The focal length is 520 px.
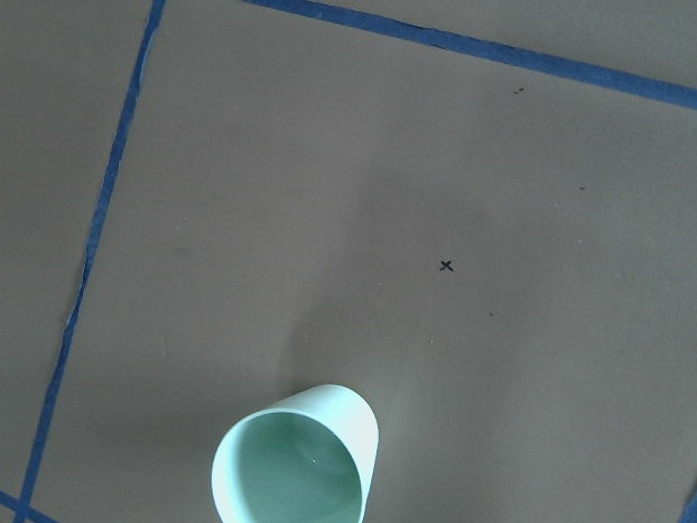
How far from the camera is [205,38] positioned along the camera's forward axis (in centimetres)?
33.8

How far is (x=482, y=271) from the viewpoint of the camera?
29.8 centimetres

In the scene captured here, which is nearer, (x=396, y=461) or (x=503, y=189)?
(x=503, y=189)

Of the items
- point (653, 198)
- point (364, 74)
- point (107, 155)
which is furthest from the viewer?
point (107, 155)

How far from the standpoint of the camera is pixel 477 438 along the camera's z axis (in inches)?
11.86

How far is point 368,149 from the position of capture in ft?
1.025

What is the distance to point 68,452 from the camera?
374 mm

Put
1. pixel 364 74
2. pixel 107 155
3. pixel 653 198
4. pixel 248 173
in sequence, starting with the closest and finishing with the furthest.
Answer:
pixel 653 198 < pixel 364 74 < pixel 248 173 < pixel 107 155

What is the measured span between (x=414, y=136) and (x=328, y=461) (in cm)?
20.4

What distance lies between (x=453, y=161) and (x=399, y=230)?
51mm

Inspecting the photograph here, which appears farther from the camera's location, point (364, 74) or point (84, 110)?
point (84, 110)

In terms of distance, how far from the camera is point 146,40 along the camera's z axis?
34.9cm

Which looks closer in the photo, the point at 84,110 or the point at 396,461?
the point at 396,461

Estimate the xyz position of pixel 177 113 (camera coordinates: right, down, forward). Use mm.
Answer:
(-113, -98, 344)

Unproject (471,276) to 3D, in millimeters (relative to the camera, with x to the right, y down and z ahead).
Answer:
(71, 9, 299)

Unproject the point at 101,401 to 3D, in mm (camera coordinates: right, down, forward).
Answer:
(-174, 98, 366)

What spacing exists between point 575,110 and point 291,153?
0.166 m

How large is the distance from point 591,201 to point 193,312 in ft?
0.831

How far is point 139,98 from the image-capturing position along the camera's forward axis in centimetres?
35.2

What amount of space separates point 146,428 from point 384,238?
21.1 cm

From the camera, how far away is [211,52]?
0.337 metres

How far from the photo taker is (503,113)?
292mm

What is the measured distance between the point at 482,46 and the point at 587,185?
9.8cm
